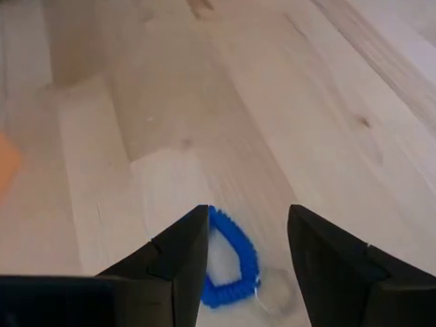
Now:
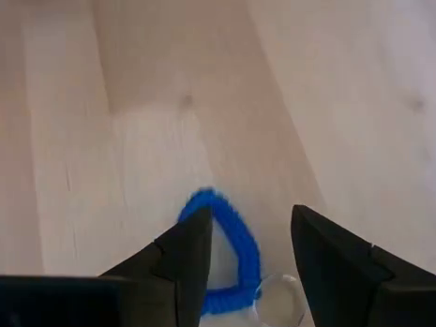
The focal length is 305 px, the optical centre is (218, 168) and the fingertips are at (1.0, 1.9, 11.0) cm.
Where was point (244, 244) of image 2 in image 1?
[242, 245]
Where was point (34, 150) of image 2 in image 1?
[71, 195]
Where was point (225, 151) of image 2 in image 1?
[221, 178]
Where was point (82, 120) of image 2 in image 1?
[107, 168]
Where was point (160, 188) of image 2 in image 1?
[173, 213]
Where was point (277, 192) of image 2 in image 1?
[265, 204]
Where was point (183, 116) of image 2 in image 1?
[185, 156]
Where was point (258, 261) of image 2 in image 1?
[255, 258]
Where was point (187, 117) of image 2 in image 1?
[189, 156]
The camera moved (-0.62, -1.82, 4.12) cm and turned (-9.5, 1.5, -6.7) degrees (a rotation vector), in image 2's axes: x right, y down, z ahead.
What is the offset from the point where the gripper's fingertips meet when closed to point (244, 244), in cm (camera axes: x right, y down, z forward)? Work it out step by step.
Match in image 1: (242, 245)
Lens distortion: small
Corrected for the turn = (242, 245) rotated by (9.5, -1.5, 6.7) degrees = (227, 195)
Parallax in y = 195 - 244 = -49 px
Pixels from centre = 195 - 168 = 27 px
Depth = (focal length * move down - pixels from centre * move ahead) / parallax = (305 * (-1.82) - 27 * 4.12) / (-49) = (-555.1 - 111.24) / (-49) = -666.34 / (-49) = 13.6 cm
Right of the camera = (x - centre x) * depth / focal length = (244 - 218) * 13.6 / 305 = 1.2 cm
Down from the camera = (y - centre y) * depth / focal length = (244 - 168) * 13.6 / 305 = 3.4 cm
Offset = (right, down, depth) - fingertips = (1.2, 3.4, 13.6) - (1.0, 1.9, 11.0) = (0.2, 1.5, 2.6) cm
Is that point where the fingertips would close? no
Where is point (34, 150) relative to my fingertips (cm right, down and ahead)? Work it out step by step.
Match in image 1: (71, 195)
Lens distortion: small
Corrected for the turn = (71, 195) rotated by (9.5, -1.5, 6.7) degrees = (61, 126)
Parallax in x = 61 - 34 = 27 px
Pixels from centre = 61 - 218 = -157 px
Depth = (focal length * move right - pixels from centre * move ahead) / parallax = (305 * (-0.62) - (-157) * 4.12) / 27 = (-189.1 - (-646.84)) / 27 = 457.74 / 27 = 17.0 cm
Right of the camera = (x - centre x) * depth / focal length = (34 - 218) * 17.0 / 305 = -10.3 cm
Down from the camera = (y - centre y) * depth / focal length = (150 - 168) * 17.0 / 305 = -1.0 cm
Offset = (right, down, depth) - fingertips = (-10.3, -1.0, 17.0) - (1.0, 1.9, 11.0) = (-11.3, -2.9, 6.0) cm
Is that point where the fingertips would close? no
